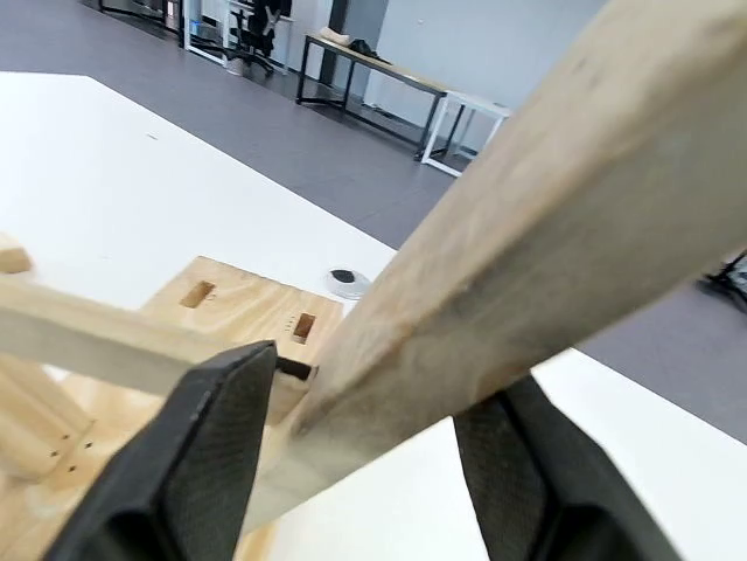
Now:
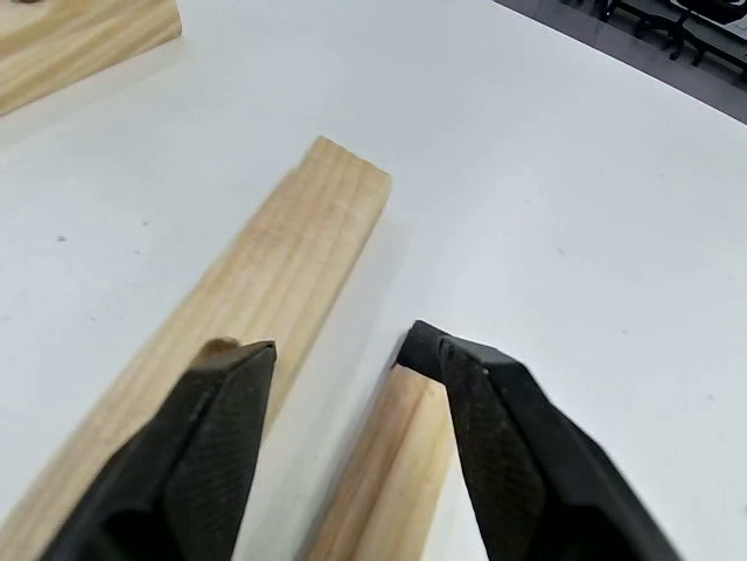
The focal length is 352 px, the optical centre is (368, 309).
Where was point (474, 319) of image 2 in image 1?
out of view
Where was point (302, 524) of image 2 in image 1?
out of view
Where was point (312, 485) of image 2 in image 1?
out of view
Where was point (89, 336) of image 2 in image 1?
out of view
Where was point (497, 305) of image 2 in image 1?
out of view
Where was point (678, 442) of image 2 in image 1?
out of view
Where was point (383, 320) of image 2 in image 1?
out of view
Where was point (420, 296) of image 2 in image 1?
out of view
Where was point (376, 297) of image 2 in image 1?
out of view
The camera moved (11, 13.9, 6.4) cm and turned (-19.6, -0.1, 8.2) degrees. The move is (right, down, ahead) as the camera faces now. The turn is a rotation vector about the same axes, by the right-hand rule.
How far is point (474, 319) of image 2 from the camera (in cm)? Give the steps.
Same point in image 1: out of view, so can't triangulate
Depth ≈ 14.1 cm
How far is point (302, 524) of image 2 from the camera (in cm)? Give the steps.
Same point in image 1: out of view, so can't triangulate
Depth ≈ 9.7 cm
